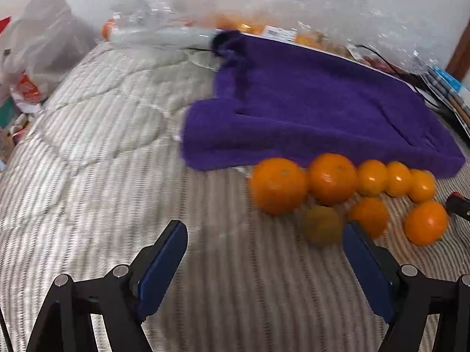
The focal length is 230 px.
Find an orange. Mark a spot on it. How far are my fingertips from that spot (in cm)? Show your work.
Where the fingertips would meet: at (265, 221), depth ≈ 13.1 cm
Orange: at (278, 183), depth ≈ 14.8 cm
Forward = object depth - fingertip depth = 14.8 - 13.1 = 1.7 cm
Right of the fingertips ≈ 0.9 cm
Down from the fingertips ≈ -2.1 cm
Distance = √(forward² + right² + down²) = √(1.7² + 0.9² + (-2.1)²) = 2.8 cm
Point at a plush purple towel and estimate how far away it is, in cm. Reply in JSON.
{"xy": [284, 100], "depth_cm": 25.9}
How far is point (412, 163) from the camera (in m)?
0.212
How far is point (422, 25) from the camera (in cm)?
46.2
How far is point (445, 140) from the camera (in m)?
0.275
